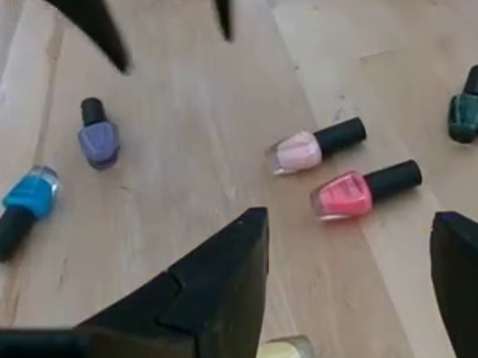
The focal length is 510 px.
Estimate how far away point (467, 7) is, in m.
0.415
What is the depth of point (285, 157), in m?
0.301
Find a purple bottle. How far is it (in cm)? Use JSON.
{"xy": [97, 141], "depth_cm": 32.5}
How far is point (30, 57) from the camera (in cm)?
43.5
